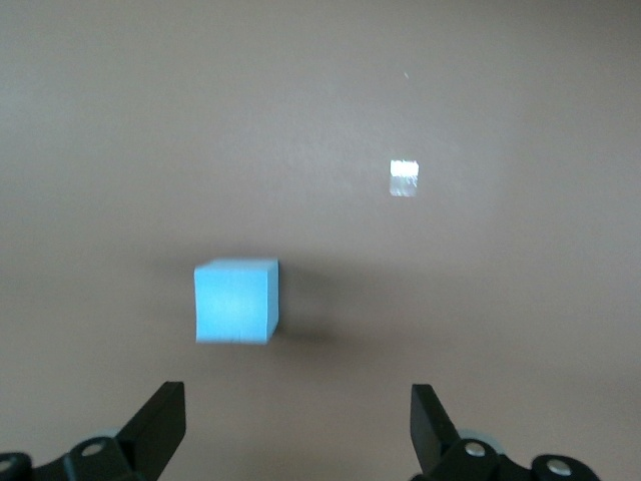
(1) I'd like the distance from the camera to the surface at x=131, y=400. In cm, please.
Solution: Approximately 39.3 cm.
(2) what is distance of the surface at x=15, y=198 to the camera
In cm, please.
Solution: The depth is 36.5 cm.
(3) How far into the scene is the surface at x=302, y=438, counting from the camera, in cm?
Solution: It's roughly 39.7 cm from the lens.
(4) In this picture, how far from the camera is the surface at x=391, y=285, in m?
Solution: Close to 0.371 m.
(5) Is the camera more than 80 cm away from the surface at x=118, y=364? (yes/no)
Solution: no
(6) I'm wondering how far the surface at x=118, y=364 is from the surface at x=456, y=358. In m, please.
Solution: Around 0.337 m, point to point.
